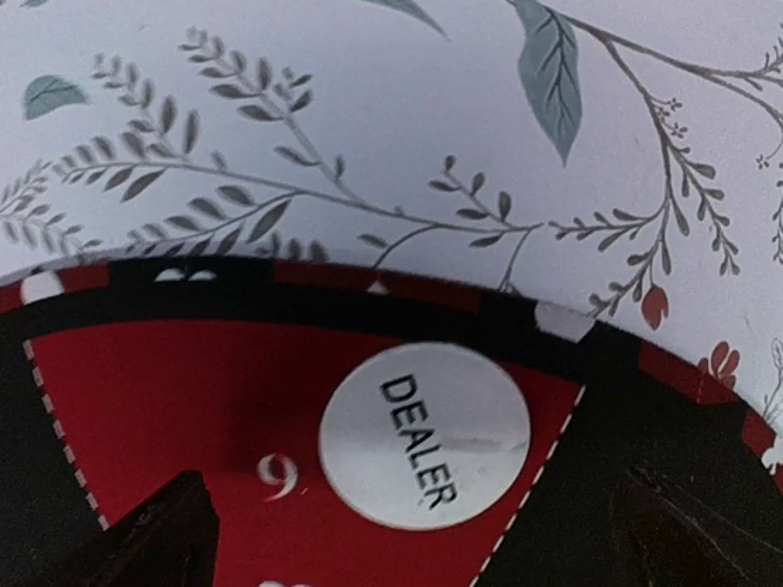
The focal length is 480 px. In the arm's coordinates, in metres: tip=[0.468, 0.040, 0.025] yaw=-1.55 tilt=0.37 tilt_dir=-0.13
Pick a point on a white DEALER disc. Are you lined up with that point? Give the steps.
White DEALER disc: pixel (425, 429)
Where the gripper would land: (410, 476)
Gap right in the image ≈ 0.003 m
Gap up in the image ≈ 0.013 m
Image right, in the arm's axes = (cos(yaw), sin(yaw)) = (cos(-1.55), sin(-1.55)) = (0.021, -1.000)
Image up, in the arm's axes = (-sin(yaw), cos(yaw)) = (1.000, 0.021)
Move = gap right * image right + gap up * image up = 0.003 * (0.021, -1.000) + 0.013 * (1.000, 0.021) = (0.013, -0.003) m
New position = tip + move = (0.468, 0.040) + (0.013, -0.003) = (0.481, 0.037) m
Length of the move = sqrt(0.013^2 + (-0.003)^2) = 0.013 m
Lined up (within 0.02 m)? 0.013 < 0.02, so yes
